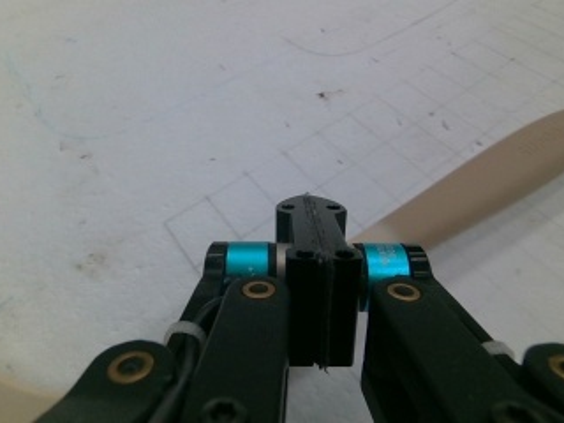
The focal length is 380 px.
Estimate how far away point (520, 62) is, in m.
0.202
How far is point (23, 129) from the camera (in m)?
0.182
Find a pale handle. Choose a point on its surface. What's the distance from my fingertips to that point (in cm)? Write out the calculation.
Where the fingertips would meet: pixel (302, 236), depth ≈ 11.4 cm
Pale handle: pixel (543, 148), depth ≈ 15.3 cm
Forward = object depth − fingertip depth = 15.3 − 11.4 = 3.9 cm
Right of the fingertips ≈ 10.1 cm
Down from the fingertips ≈ -3.3 cm
Straight-line distance = √(forward² + right² + down²) = √(3.9² + 10.1² + (-3.3)²) = 11.3 cm
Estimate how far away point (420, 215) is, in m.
0.136
